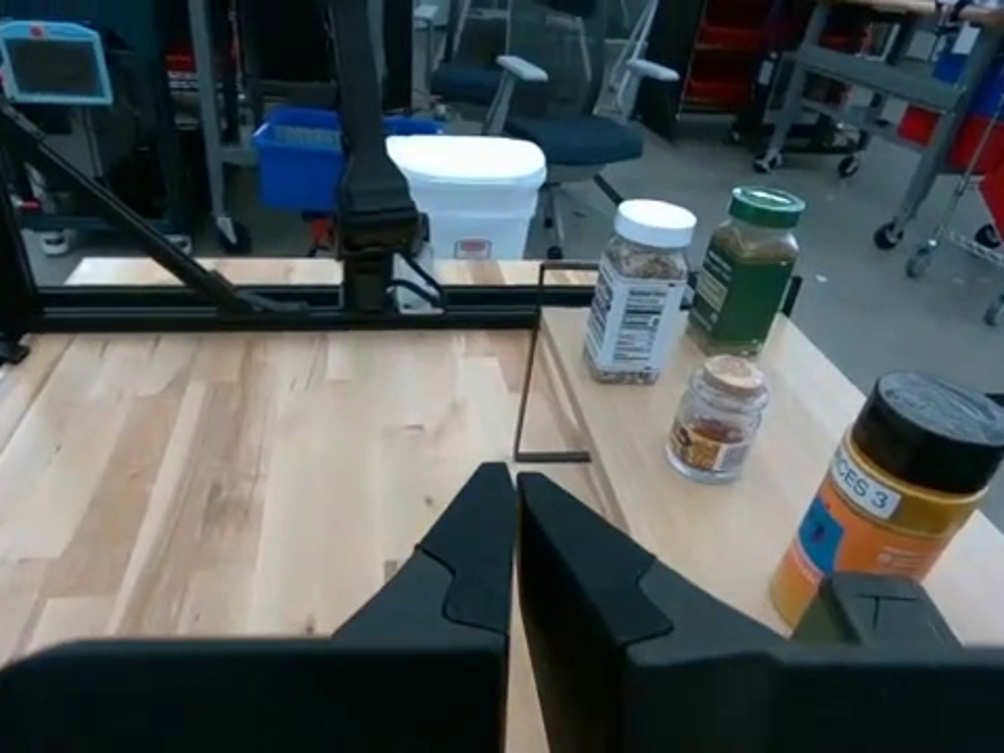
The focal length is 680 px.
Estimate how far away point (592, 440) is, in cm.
39.0
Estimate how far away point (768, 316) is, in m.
0.453
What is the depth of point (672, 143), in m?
4.503
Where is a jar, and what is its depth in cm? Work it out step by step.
Pixel: (720, 415)
Opposite edges: (693, 480), (742, 357)
Size in the image = √((742 − 693)² + (480 − 357)²) = 132 px
Real size ≈ 6.9 cm
Depth = focal length × real size ÷ size in the image = 680 × 6.9 ÷ 132 = 35.5 cm
